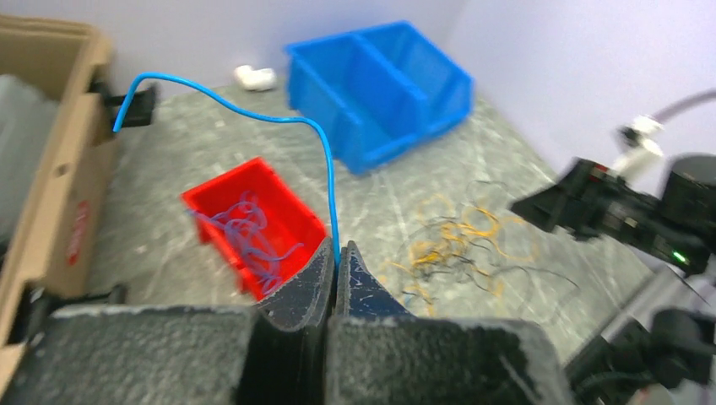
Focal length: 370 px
Measured from the camera, is the spot at (282, 27) farther than the spot at (21, 76)?
A: No B: Yes
=> B
Is the spot at (572, 272) more distant from the camera than 400 millimeters?
A: Yes B: No
=> A
farther from camera: the spot at (254, 180) or the spot at (570, 84)?
A: the spot at (570, 84) B: the spot at (254, 180)
=> A
What's the camera's distance to the spot at (357, 238)?
A: 397 millimeters B: 572 millimeters
=> B
How far is the spot at (21, 76) to the spot at (254, 180)?
A: 48 millimeters B: 88 millimeters C: 162 millimeters D: 298 millimeters
=> D
